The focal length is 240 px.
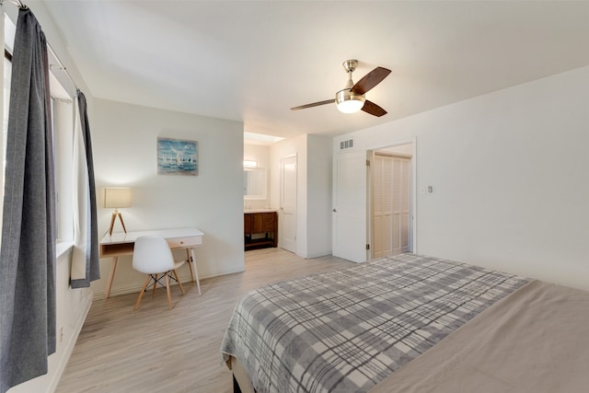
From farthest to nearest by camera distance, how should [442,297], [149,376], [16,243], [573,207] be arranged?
[573,207], [149,376], [442,297], [16,243]

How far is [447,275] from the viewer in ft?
6.03

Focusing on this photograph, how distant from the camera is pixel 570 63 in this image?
2086 millimetres

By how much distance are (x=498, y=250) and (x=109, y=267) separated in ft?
15.0

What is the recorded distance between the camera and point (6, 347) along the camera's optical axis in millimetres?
1034

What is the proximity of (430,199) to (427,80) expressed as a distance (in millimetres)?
1570

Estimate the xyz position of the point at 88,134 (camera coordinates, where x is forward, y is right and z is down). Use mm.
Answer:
(2293, -1975, -592)

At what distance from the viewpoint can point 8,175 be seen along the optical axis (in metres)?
1.02

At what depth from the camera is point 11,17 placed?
1.17m

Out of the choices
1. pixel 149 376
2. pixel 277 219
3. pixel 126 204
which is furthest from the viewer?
pixel 277 219

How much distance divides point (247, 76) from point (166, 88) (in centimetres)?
100

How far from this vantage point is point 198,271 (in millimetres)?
3525

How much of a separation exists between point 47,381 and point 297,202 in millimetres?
3892

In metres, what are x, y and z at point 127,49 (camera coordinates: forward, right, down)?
(1.92, -1.34, -1.18)

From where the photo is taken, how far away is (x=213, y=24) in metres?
1.63

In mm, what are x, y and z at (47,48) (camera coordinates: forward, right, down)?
(1425, -1474, -884)

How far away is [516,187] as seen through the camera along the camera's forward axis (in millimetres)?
2512

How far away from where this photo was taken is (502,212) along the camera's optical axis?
8.59ft

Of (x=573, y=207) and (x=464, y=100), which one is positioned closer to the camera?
(x=573, y=207)

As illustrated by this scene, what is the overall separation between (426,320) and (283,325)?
0.71m

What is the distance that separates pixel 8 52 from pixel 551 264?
4.40 metres

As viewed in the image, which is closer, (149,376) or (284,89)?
(149,376)

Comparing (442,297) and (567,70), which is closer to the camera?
(442,297)
